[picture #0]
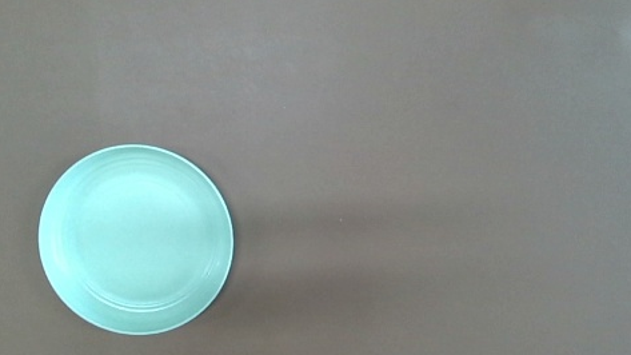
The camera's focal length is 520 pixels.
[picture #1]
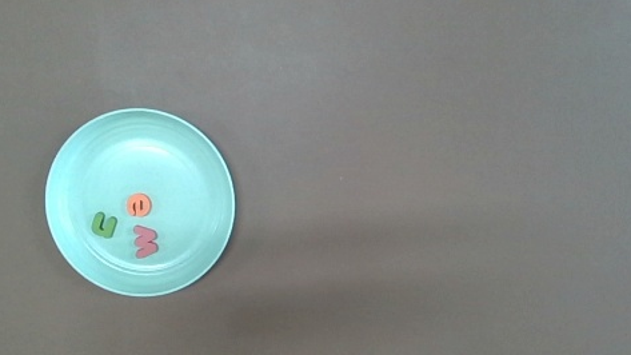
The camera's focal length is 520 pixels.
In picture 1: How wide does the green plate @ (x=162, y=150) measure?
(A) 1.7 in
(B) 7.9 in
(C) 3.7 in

(B) 7.9 in

